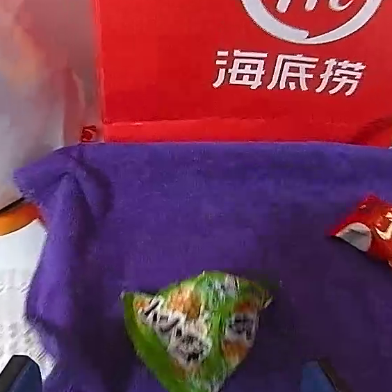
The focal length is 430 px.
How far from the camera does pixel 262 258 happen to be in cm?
26.2

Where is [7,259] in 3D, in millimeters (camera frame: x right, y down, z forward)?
(-115, 37, 242)

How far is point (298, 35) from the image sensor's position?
22.7 centimetres

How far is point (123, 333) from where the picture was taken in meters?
0.216

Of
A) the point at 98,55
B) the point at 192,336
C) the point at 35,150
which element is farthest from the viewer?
the point at 35,150

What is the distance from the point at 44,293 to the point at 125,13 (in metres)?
0.148

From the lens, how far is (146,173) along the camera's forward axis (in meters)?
0.271

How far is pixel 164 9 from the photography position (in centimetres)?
20.5

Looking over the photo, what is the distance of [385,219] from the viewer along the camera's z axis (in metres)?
0.269

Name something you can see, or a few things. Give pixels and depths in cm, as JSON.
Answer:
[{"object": "purple cloth", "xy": [319, 213], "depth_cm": 28.8}, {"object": "green snack packet", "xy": [200, 333], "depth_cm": 19.2}]

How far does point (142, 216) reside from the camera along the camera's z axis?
0.267 metres

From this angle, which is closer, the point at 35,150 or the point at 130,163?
the point at 35,150

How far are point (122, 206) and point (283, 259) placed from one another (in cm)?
10.6

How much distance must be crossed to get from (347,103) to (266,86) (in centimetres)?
6.1

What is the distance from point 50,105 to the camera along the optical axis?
0.827ft

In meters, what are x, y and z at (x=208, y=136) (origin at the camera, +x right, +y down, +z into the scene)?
(0.009, -0.039, 0.279)

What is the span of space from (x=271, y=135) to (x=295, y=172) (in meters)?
0.031

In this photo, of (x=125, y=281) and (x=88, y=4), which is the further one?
(x=88, y=4)
